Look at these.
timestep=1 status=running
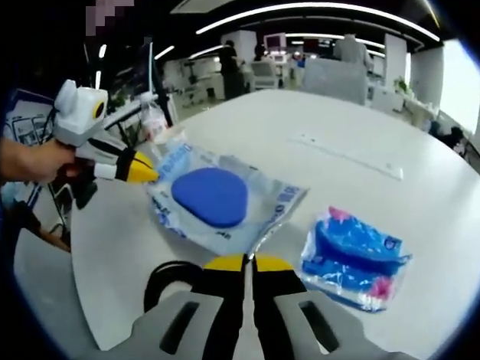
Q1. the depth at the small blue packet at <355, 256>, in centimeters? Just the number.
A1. 12.6

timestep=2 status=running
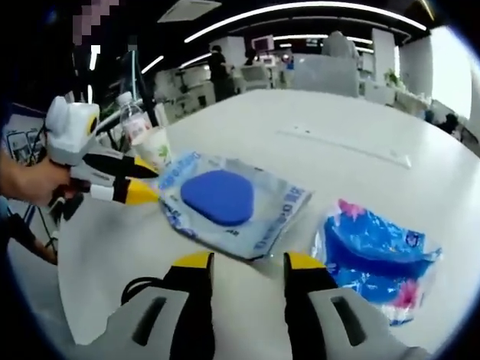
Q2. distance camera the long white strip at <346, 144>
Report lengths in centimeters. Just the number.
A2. 26.1

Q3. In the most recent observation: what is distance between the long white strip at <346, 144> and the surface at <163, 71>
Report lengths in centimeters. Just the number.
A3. 558.0

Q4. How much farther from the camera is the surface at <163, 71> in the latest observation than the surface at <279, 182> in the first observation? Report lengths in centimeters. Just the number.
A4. 368.5

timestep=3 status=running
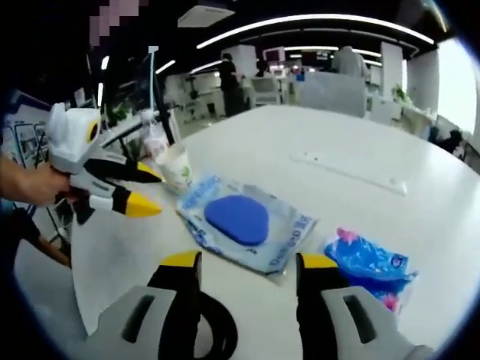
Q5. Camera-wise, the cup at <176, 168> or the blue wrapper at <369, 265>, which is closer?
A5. blue wrapper

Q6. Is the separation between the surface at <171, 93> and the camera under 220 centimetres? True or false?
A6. False.

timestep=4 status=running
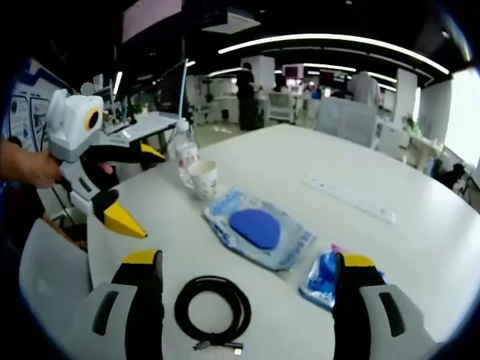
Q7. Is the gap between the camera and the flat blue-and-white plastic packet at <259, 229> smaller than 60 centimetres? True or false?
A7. True.

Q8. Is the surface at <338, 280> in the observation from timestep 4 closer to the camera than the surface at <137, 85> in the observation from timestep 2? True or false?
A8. True.

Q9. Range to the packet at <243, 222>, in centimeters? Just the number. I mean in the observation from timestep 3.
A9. 22.7

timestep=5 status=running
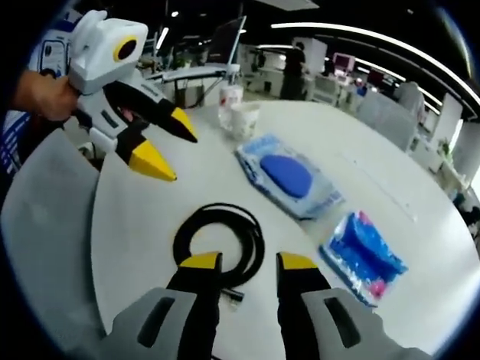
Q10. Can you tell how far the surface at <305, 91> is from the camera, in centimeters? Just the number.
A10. 305.0

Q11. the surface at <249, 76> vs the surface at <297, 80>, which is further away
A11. surface at <249, 76>

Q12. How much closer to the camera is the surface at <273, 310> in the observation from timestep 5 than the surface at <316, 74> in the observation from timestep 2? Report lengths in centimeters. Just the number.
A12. 69.8

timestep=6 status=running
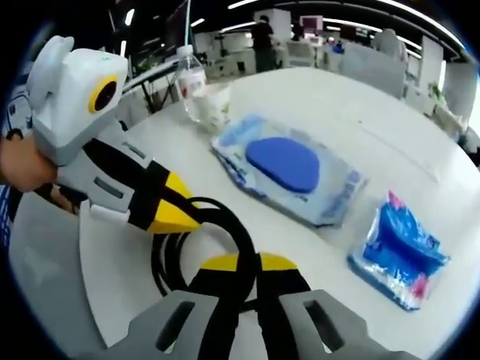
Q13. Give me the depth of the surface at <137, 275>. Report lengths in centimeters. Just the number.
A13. 13.4

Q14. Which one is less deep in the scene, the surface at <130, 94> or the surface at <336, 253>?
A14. surface at <336, 253>

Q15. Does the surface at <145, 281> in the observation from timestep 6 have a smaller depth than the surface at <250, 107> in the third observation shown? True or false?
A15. True.

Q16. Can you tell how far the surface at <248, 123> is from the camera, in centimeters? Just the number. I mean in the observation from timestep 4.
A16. 359.0

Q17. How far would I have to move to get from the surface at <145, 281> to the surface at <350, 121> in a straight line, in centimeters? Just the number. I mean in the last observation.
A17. 44.6

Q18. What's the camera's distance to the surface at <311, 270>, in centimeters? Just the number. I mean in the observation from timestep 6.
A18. 12.1

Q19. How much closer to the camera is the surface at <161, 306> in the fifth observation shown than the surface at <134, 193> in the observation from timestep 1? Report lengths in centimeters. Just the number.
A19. 25.4

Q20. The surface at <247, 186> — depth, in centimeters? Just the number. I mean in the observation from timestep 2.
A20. 19.9

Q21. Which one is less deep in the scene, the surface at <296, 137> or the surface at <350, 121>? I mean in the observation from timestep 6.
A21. surface at <296, 137>

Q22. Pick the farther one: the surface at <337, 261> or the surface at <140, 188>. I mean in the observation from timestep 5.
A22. surface at <140, 188>

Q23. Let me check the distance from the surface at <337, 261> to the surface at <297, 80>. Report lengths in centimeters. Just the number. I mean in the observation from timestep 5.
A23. 371.9

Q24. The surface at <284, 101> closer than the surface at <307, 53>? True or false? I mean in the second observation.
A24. True.

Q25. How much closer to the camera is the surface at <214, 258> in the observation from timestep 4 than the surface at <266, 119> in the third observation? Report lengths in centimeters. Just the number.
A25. 42.3

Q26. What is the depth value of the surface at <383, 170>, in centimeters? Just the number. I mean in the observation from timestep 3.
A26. 27.7

